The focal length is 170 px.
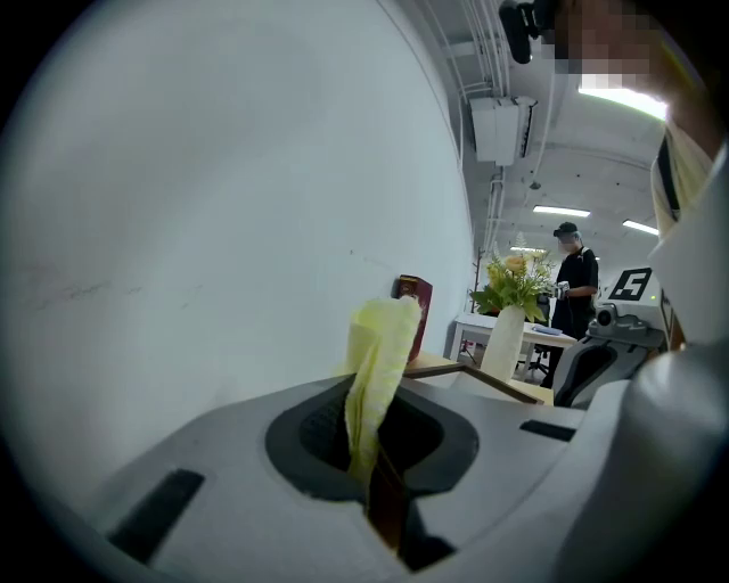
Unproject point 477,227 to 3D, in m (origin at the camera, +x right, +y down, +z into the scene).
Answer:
(2.199, -1.224, 2.848)

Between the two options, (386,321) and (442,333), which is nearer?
(386,321)

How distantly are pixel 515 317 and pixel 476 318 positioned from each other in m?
1.621

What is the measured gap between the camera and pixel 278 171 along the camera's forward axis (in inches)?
6.08

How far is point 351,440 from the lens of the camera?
7.6cm

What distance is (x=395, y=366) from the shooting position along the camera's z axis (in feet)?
0.255

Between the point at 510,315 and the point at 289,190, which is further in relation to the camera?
the point at 510,315

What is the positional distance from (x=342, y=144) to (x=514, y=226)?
3849 mm

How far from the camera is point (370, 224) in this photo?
302 millimetres

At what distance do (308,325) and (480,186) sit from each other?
3.233 m

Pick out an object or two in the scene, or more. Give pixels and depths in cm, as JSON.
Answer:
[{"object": "cloth", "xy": [379, 353], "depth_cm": 8.2}]

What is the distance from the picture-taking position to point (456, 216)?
3.709 ft

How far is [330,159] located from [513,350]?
1.542ft

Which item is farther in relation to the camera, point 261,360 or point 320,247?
point 320,247

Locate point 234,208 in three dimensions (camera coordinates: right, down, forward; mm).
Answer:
(-120, -76, 128)

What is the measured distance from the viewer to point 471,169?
6.481ft

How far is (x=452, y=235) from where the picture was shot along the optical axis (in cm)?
103.4

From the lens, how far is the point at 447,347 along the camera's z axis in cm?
140.8
